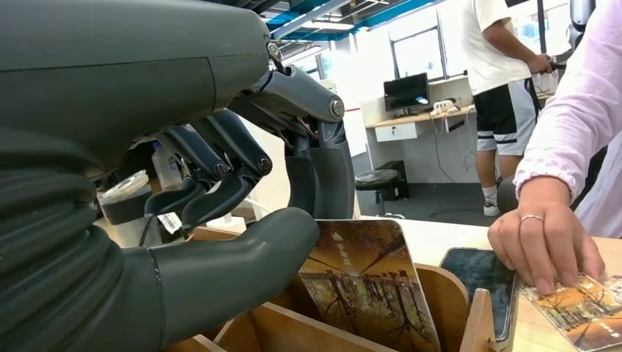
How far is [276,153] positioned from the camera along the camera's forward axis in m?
0.452

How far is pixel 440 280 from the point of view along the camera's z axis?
11.3 centimetres

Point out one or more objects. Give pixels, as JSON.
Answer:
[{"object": "room key card", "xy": [367, 281]}]

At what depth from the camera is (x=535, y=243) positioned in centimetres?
29.0

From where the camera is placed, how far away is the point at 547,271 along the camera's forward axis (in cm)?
28.2

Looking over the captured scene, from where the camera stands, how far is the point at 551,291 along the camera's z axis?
0.279 m
